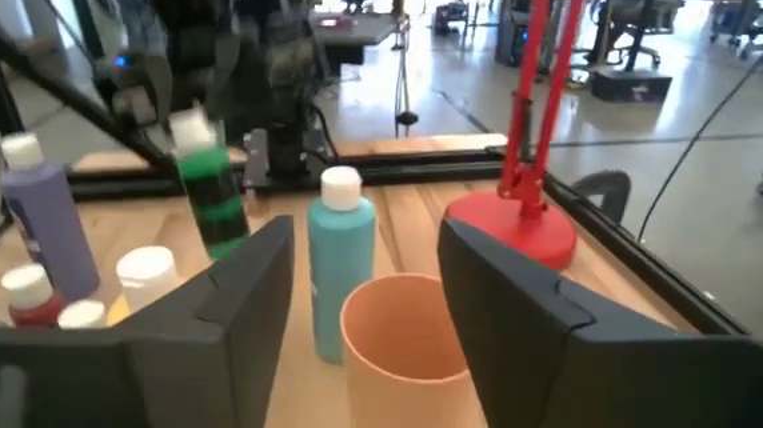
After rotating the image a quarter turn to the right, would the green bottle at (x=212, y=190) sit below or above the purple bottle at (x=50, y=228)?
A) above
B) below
B

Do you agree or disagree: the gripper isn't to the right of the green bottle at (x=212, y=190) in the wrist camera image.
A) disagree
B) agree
A

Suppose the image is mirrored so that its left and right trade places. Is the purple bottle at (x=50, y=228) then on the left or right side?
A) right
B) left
A

